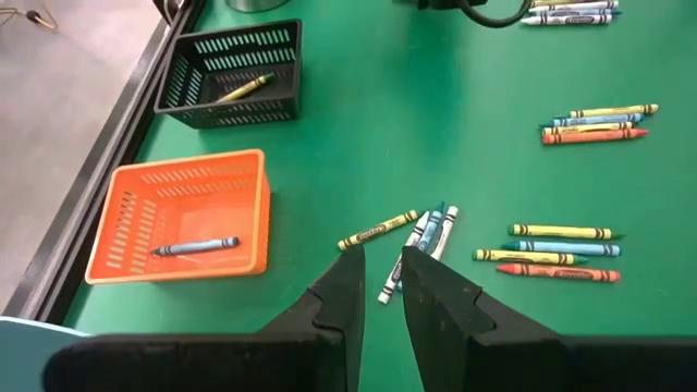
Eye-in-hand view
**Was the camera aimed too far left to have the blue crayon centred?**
no

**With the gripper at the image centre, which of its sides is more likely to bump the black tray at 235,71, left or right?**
left

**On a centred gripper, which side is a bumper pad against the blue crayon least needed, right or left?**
right

